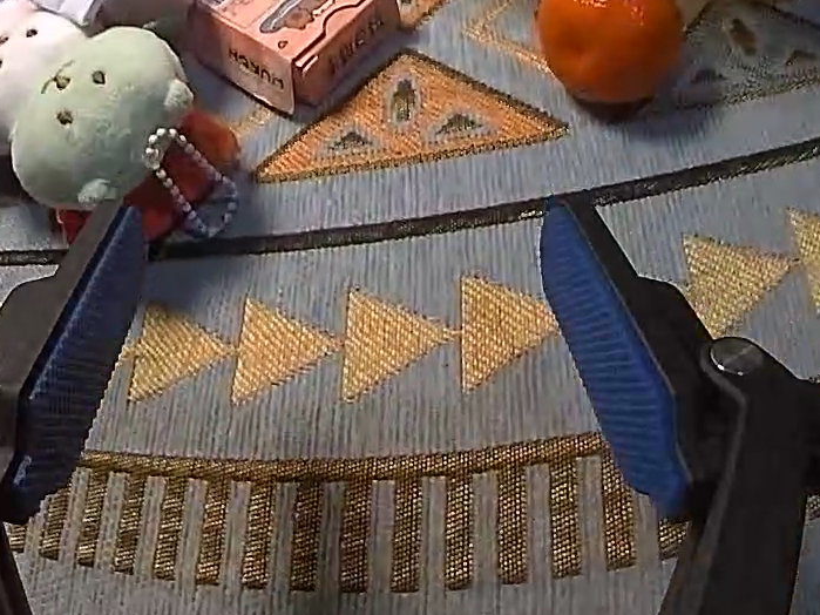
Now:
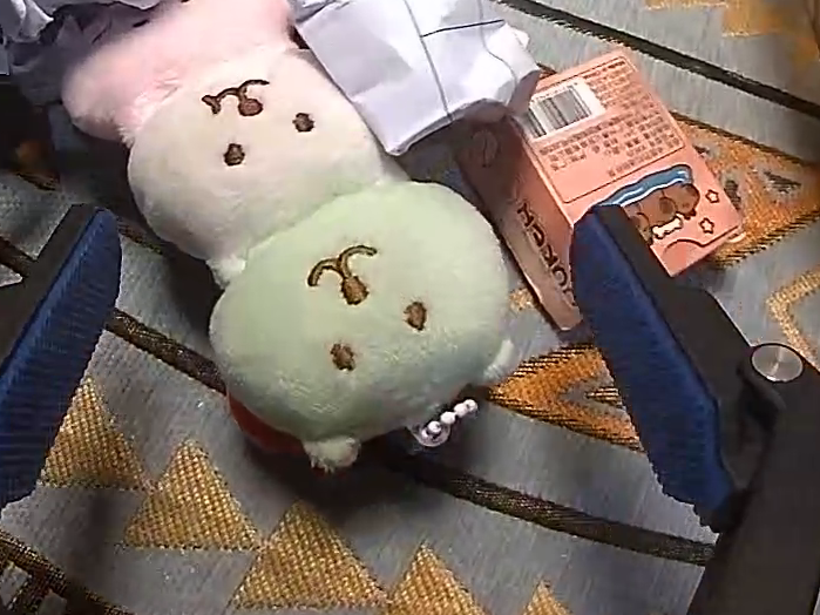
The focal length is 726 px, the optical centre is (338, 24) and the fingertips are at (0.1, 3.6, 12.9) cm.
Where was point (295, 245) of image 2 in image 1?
[36, 89]
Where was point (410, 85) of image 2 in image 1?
out of view
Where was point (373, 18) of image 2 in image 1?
out of view
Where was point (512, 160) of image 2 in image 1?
[209, 27]
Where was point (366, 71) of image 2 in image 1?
out of view
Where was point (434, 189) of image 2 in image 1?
[114, 30]
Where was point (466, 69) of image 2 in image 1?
out of view
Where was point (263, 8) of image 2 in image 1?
[15, 8]
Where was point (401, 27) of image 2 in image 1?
out of view
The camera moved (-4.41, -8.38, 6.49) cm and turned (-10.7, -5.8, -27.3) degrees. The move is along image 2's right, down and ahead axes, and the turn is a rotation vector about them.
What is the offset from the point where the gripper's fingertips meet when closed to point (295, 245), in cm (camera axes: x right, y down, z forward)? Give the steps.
Same point in image 1: (36, 89)
Lens distortion: significant, but it mostly cancels in the depth
Corrected for the turn = (36, 89) rotated by (10.7, 5.8, 27.3) degrees = (147, -168)
Disparity in y = -168 − 245 = -413 px
Pixels from centre = -168 − 24 = -192 px
Depth = (focal length × move down − pixels from centre × move ahead) ÷ disparity = (726 × (-8.38) − (-192) × 6.49) ÷ (-413) = (-6083.88 − (-1246.08)) ÷ (-413) = -4837.8 ÷ (-413) = 11.7 cm
Right of the camera = (x − centre x) × depth ÷ focal length = (295 − 338) × 11.7 ÷ 726 = -0.7 cm
Down from the camera = (y − centre y) × depth ÷ focal length = (245 − 24) × 11.7 ÷ 726 = 3.6 cm
From the fingertips = (right, down, depth) − fingertips = (-0.7, 3.6, 11.7) − (0.1, 3.6, 12.9) = (-0.8, 0.0, -1.2) cm
Is that point where the fingertips would close? yes
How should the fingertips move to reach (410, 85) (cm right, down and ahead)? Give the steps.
Same point in image 1: out of view, so can't triangulate
Depth ≈ 12.7 cm
Right of the camera = (x − centre x) × depth ÷ focal length = (410 − 338) × 12.7 ÷ 726 = 1.3 cm
Down from the camera = (y − centre y) × depth ÷ focal length = (85 − 24) × 12.7 ÷ 726 = 1.1 cm
From the fingertips = (right, down, depth) − fingertips = (1.3, 1.1, 12.7) − (0.1, 3.6, 12.9) = (1.2, -2.5, -0.2) cm
Is that point where the fingertips would close? no
